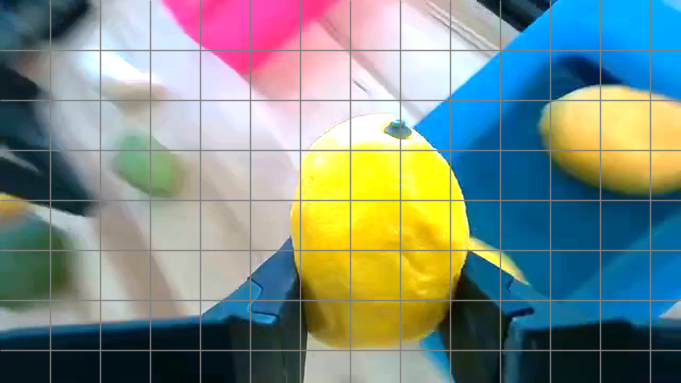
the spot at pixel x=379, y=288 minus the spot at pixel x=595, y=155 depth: -10.0 centimeters.
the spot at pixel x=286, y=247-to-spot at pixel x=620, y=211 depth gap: 10.4 centimeters.
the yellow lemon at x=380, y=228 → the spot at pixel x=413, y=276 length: 1.3 centimeters.
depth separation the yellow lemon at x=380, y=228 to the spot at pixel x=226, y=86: 22.8 centimeters.
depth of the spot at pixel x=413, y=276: 7.6 centimeters.
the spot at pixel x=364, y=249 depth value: 7.4 centimeters.
